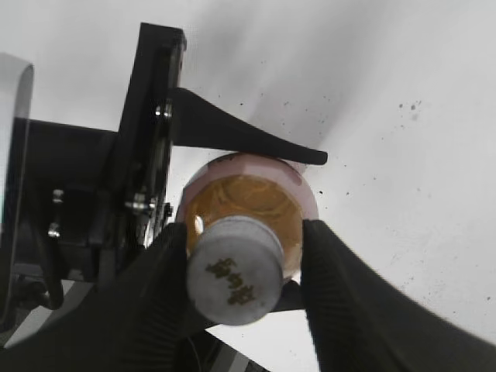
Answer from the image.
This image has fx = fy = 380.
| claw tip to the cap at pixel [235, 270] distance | 1.8 cm |
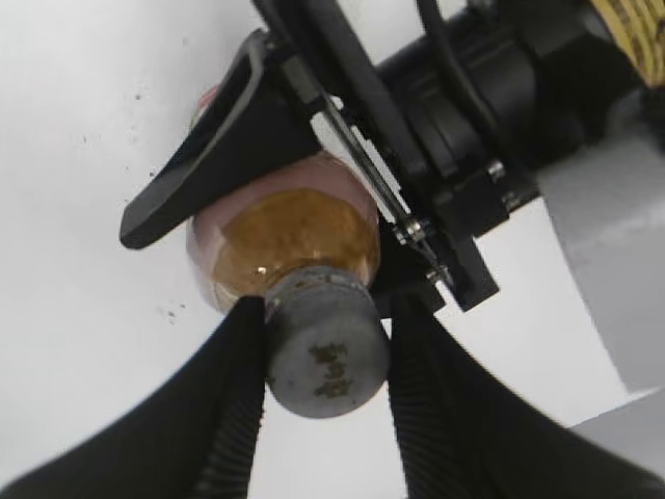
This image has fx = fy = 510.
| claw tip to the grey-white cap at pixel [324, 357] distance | 1.4 cm |
